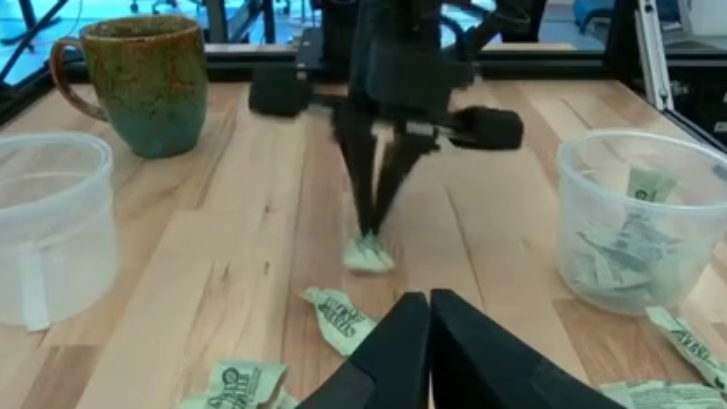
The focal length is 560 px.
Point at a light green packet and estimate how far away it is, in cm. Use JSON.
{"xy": [348, 326], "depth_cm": 33.7}
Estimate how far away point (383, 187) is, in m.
0.393
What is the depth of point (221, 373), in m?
0.305
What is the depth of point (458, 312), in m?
0.093
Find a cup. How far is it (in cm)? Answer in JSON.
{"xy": [143, 49], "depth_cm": 46.9}
